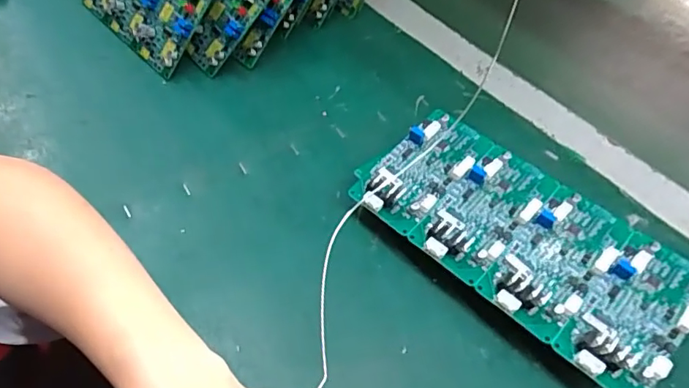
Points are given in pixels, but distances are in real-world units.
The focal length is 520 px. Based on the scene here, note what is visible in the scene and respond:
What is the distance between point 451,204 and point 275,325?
0.145m

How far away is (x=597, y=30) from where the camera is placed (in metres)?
0.590

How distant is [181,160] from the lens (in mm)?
381

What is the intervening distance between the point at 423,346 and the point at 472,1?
1.463ft

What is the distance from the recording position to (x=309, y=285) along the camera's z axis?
335mm

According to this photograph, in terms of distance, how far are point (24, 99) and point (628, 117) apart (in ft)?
1.757

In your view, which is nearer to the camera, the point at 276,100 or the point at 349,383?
the point at 349,383

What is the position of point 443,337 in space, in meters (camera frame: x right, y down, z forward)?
(0.058, 0.088, 0.341)

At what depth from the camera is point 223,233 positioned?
353 millimetres

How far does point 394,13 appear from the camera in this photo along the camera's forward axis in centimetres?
56.5

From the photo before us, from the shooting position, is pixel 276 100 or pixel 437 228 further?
pixel 276 100

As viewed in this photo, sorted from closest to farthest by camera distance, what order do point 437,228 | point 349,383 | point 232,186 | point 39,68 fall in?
point 349,383 → point 437,228 → point 232,186 → point 39,68

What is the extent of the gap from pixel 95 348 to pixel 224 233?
13.3 centimetres

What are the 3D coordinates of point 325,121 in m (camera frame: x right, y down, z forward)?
(-0.018, -0.060, 0.441)

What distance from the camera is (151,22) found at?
0.437 m

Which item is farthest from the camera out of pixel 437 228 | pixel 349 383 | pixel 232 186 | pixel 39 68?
pixel 39 68

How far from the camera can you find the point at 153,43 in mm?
437

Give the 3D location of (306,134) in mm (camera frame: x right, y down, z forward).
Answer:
(-34, -49, 431)

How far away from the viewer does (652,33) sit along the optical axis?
622 mm

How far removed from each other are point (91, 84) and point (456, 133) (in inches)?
11.91

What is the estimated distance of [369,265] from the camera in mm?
357

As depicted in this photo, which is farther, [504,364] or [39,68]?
[39,68]

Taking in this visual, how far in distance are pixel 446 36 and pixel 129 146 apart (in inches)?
13.21
